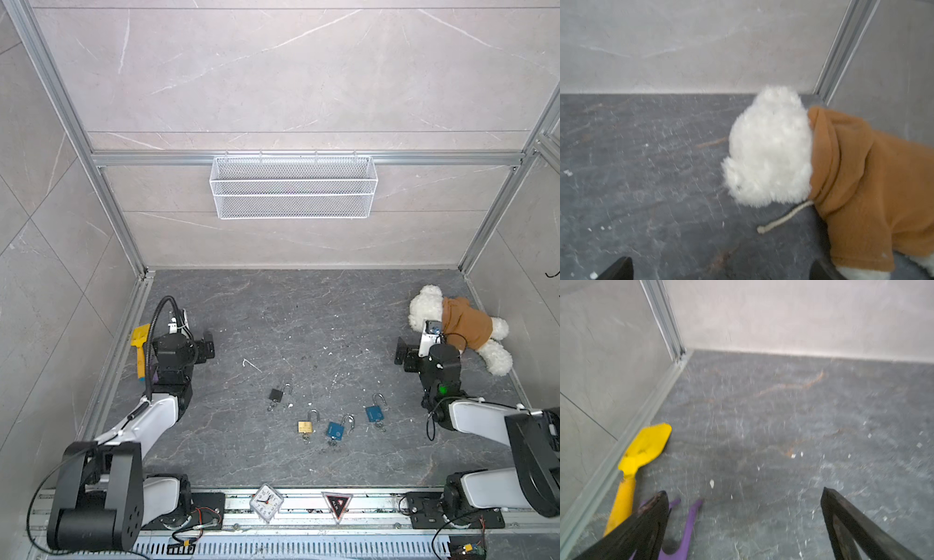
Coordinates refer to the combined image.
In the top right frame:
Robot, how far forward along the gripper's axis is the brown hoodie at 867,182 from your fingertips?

7.6 centimeters

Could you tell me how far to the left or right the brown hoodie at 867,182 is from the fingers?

Right 13.3 centimeters

